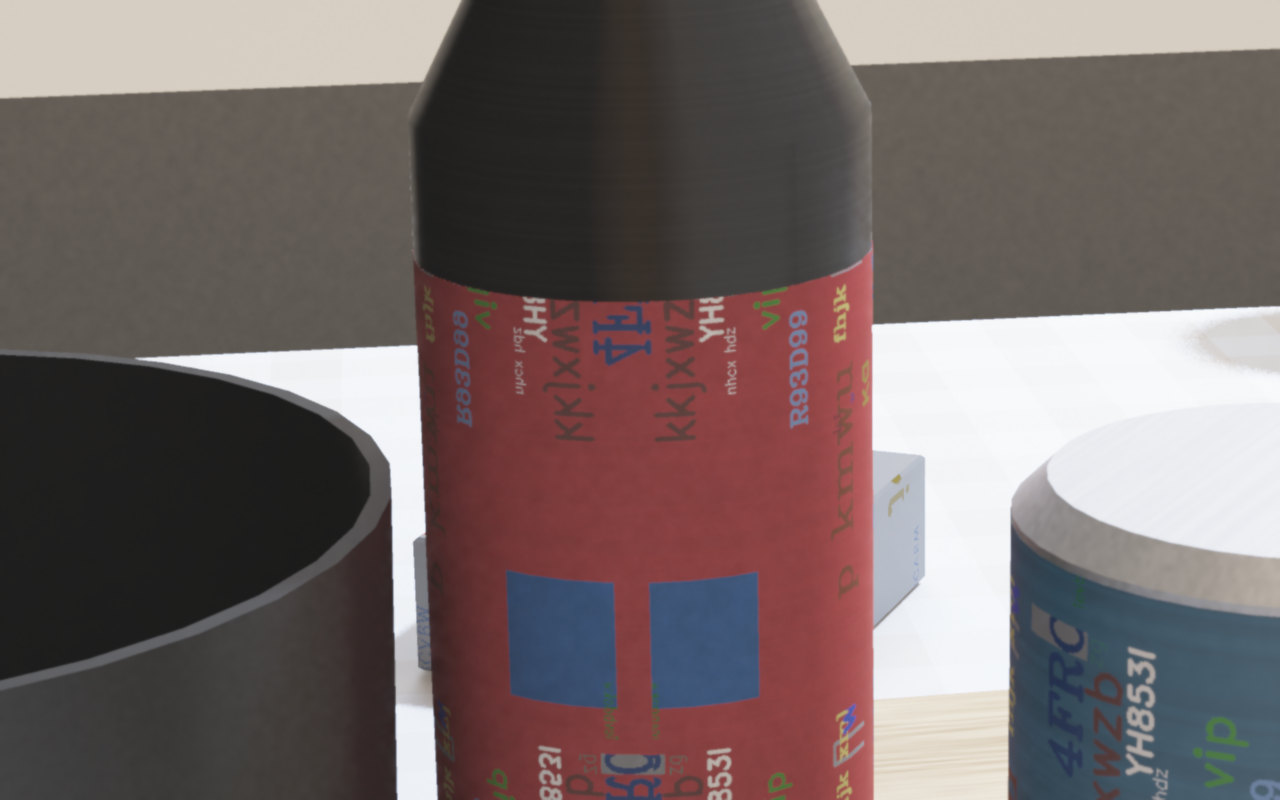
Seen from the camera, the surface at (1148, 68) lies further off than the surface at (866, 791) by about 4464 millimeters.
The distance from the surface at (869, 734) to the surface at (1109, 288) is 3187 millimeters.
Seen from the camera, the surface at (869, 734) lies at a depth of 481 millimeters.
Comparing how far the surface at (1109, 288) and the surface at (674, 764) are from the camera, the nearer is the surface at (674, 764).
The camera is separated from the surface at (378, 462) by 461 millimeters.
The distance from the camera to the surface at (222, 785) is 402 millimeters.
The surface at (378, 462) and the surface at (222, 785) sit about 72 millimeters from each other.
